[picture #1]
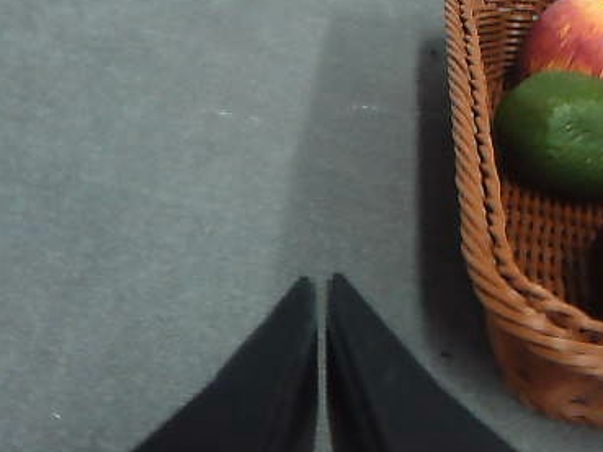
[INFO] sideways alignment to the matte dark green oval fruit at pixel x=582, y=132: Right: 11.2cm
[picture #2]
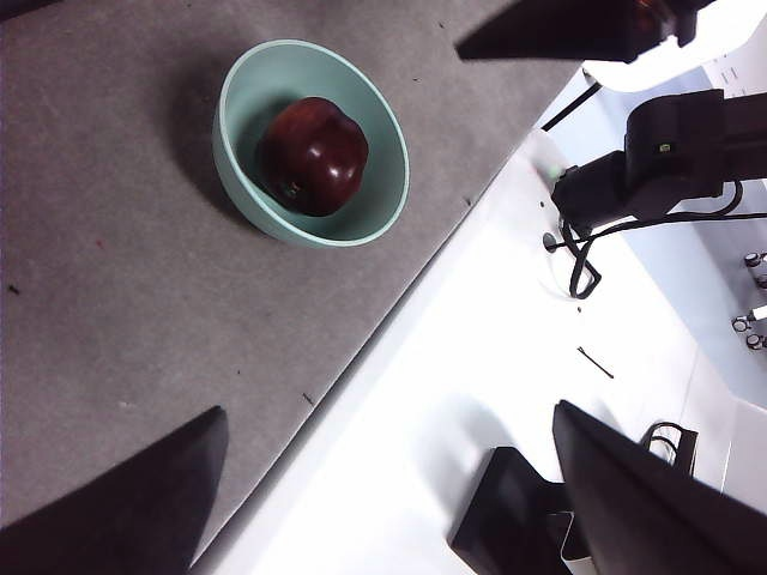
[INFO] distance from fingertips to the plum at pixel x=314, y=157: 21.5cm
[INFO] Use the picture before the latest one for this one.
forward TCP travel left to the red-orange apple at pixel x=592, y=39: 25.6cm
